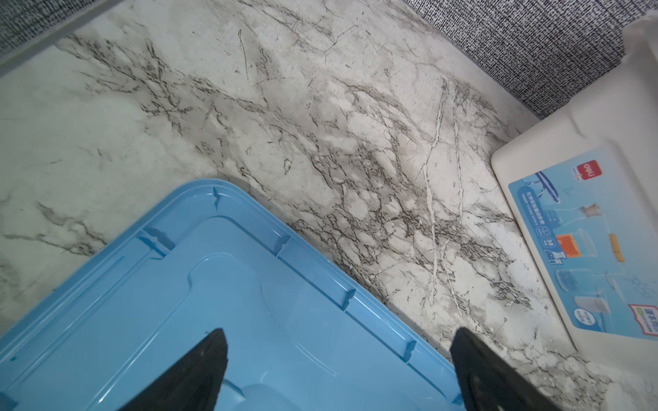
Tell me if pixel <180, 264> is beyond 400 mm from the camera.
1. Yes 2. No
2
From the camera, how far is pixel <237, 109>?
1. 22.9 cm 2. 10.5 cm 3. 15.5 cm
1
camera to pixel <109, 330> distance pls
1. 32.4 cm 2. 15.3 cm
2
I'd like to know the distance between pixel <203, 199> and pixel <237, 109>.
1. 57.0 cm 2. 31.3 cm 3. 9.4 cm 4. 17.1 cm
3
